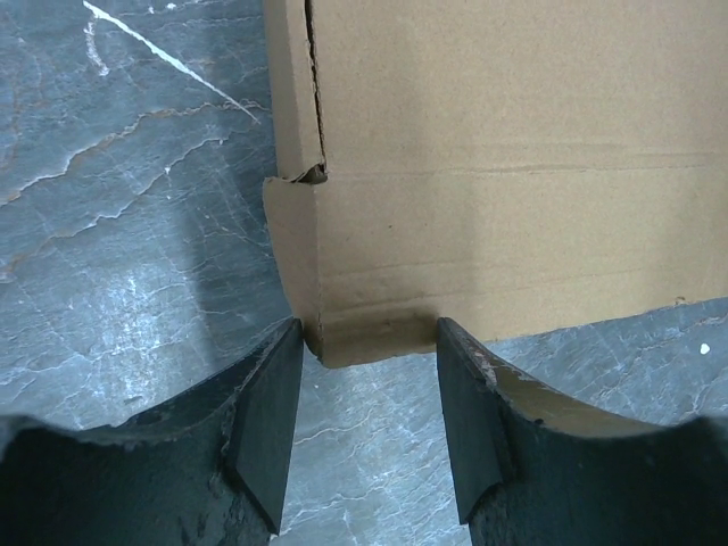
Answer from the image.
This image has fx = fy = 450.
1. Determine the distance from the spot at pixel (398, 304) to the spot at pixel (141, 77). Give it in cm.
Approximately 12.4 centimeters
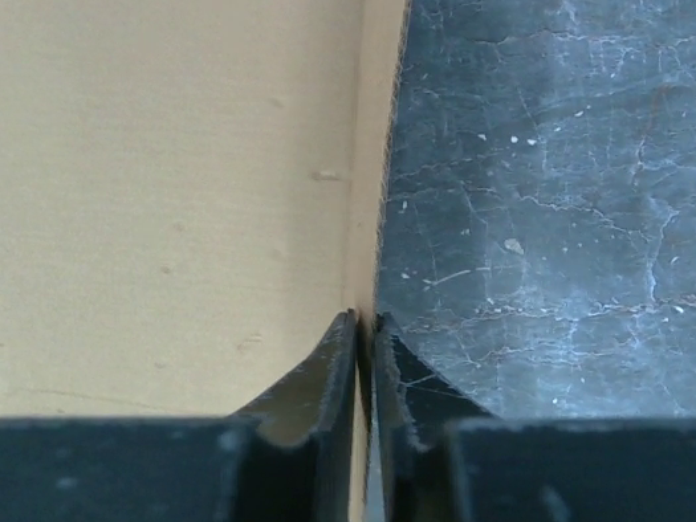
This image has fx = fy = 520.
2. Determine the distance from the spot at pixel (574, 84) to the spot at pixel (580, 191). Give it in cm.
Approximately 4.5 centimeters
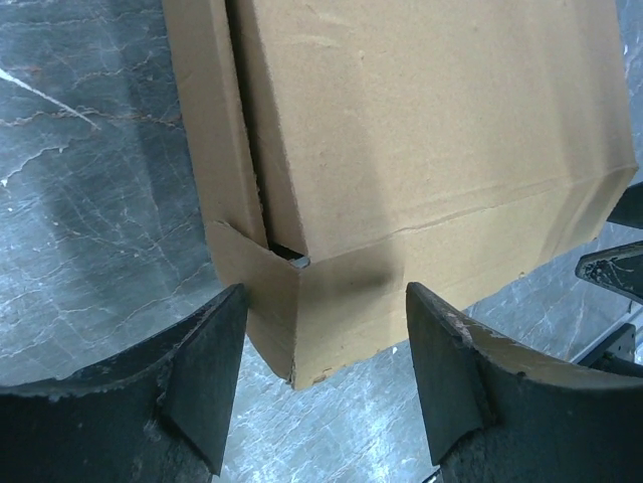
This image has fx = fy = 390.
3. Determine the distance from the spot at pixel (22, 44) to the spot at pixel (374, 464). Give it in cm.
Approximately 30.2 centimeters
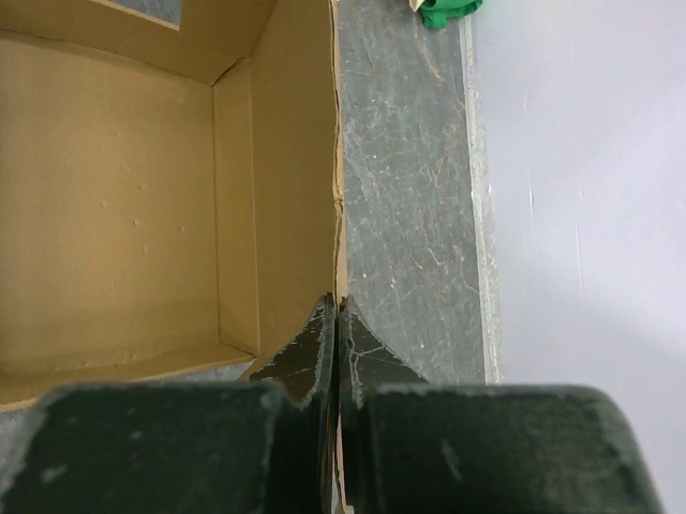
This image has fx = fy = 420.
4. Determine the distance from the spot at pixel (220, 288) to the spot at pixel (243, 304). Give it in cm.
Approximately 4.9 centimeters
